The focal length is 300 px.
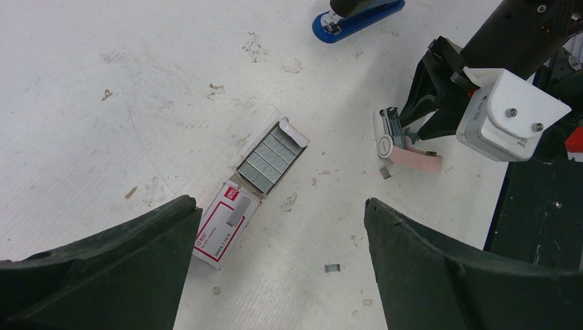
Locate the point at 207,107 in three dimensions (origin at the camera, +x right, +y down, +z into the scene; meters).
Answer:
(-0.080, -0.059, 0.290)

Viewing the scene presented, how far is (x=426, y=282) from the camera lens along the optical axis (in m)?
0.079

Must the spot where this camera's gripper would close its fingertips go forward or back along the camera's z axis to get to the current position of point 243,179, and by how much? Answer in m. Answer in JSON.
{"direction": "forward", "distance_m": 0.129}

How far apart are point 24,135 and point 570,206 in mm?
628

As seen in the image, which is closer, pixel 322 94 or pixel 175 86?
pixel 175 86

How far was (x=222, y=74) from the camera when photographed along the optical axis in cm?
30.3

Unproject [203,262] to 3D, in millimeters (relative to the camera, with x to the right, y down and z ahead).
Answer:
(-73, 80, 253)

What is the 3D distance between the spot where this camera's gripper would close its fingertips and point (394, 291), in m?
0.067

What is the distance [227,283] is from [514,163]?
1.310 feet

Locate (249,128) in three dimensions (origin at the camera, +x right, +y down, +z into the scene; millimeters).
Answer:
(-40, -40, 297)

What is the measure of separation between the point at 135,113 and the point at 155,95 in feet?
0.085

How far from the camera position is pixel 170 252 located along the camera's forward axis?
11.4cm

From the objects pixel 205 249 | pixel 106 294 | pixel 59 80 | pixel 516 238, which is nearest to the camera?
pixel 106 294

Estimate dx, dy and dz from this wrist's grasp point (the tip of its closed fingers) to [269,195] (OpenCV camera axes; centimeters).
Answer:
(-1.5, 0.9, 13.6)

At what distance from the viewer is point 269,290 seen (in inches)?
10.38

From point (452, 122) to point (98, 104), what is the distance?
0.334 meters

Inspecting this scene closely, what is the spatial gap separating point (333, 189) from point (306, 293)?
0.104 metres

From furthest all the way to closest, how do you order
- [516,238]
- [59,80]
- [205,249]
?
1. [516,238]
2. [59,80]
3. [205,249]

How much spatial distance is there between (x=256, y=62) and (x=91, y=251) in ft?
0.910

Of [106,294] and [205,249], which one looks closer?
[106,294]

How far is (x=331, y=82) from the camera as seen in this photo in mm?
342

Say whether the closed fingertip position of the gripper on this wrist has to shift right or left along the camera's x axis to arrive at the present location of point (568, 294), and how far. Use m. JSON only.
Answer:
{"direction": "right", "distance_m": 0.045}

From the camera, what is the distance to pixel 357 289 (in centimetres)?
28.8

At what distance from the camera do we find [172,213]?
0.382 feet

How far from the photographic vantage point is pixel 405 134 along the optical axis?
1.152 feet

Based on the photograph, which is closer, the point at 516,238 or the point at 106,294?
the point at 106,294

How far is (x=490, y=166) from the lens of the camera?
1.259 feet
